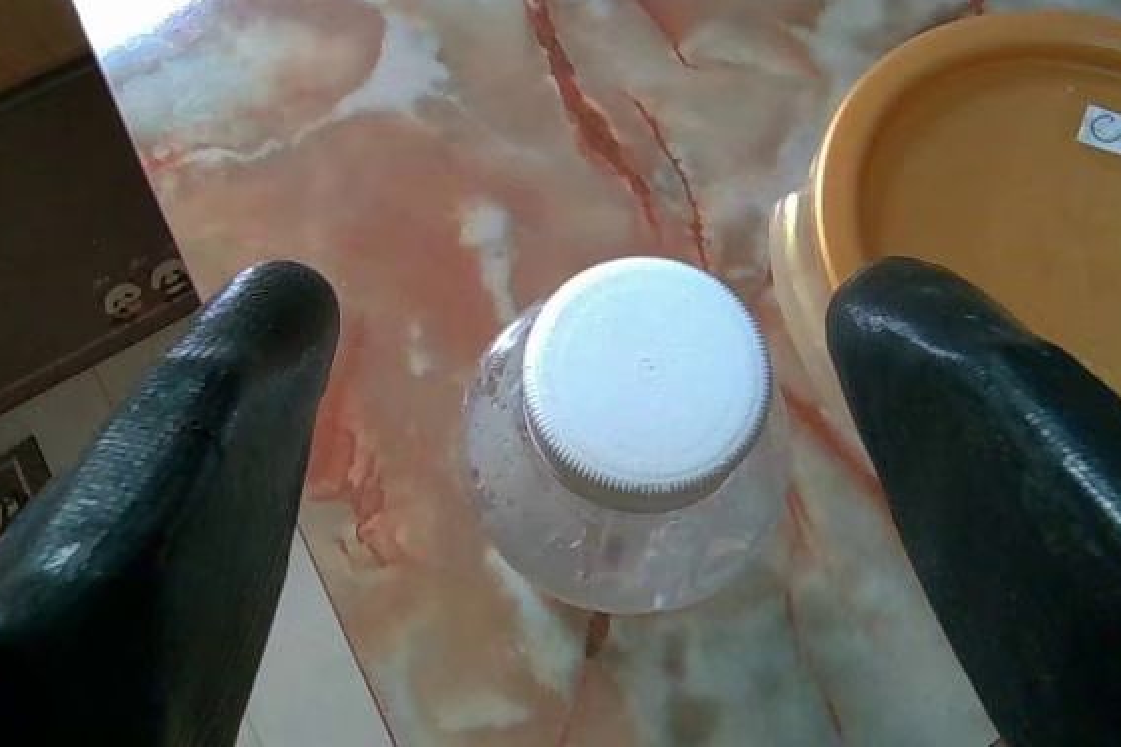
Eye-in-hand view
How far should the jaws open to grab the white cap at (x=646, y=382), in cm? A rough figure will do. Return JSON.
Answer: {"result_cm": 3}
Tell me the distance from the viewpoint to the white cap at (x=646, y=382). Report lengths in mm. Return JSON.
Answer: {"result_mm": 95}
